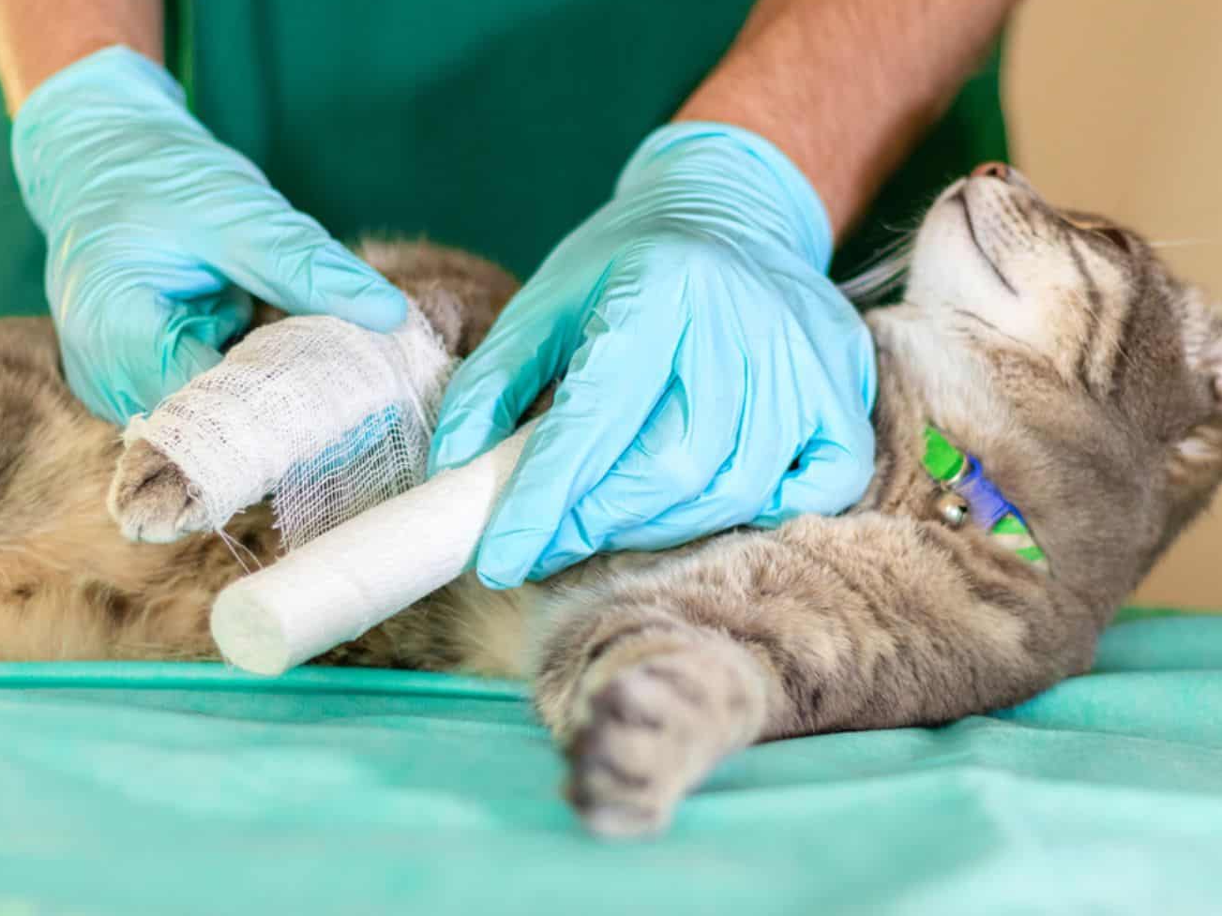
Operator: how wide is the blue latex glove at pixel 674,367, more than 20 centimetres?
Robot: no
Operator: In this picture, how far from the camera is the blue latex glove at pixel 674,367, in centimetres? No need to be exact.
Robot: 39
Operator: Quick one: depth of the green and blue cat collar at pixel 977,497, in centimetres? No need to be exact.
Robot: 43
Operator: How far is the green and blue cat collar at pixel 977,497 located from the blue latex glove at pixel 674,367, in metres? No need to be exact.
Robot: 0.10
